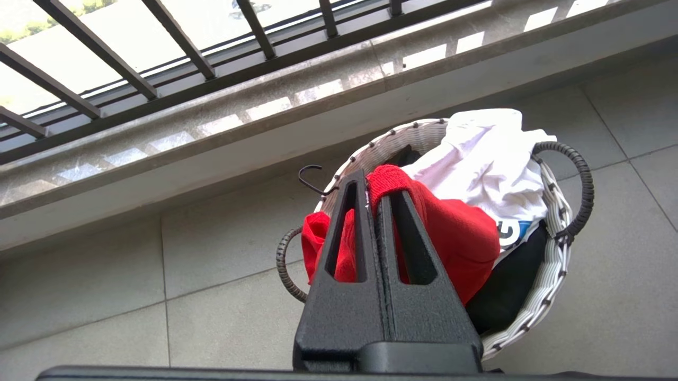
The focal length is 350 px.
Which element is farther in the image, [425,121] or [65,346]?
[65,346]

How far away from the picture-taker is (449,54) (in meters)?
0.663

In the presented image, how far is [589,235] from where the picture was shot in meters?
0.758

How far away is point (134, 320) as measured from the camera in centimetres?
90.1

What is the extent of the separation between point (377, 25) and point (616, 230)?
2.237 ft

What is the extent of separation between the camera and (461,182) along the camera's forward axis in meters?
0.501

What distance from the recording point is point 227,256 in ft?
2.983

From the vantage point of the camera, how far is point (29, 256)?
101.6cm

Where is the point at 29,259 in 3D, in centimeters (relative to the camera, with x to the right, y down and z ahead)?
(-90.9, 19.4, 101.6)

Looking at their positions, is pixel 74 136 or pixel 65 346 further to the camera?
pixel 65 346

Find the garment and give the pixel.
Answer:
(461, 233)

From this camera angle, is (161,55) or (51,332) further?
(51,332)

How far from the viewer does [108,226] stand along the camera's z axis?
0.983m

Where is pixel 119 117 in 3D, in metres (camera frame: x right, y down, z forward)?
(-0.443, -0.156, 0.700)

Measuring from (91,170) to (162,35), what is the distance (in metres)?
0.332

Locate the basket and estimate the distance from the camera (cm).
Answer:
(551, 264), 46.3 cm

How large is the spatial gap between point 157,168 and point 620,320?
1032mm

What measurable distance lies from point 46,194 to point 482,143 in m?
0.877

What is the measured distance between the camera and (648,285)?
70.4cm
